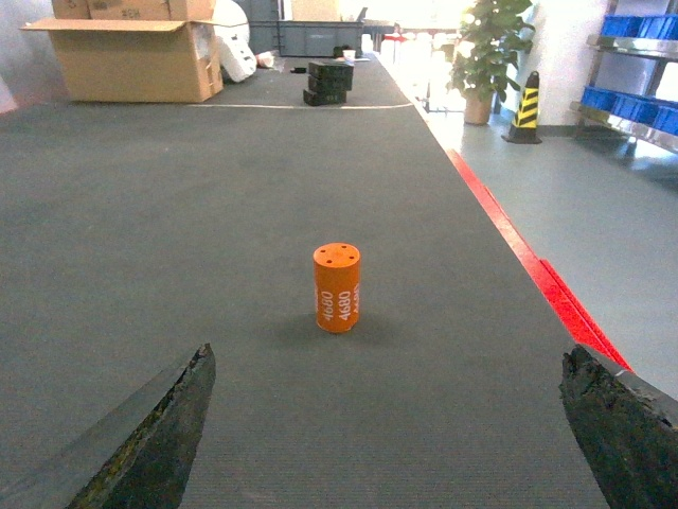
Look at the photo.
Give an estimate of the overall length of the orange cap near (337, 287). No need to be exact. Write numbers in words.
Nine centimetres.

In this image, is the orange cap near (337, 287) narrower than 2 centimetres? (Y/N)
N.

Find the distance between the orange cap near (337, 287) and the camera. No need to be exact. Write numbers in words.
Forty centimetres.

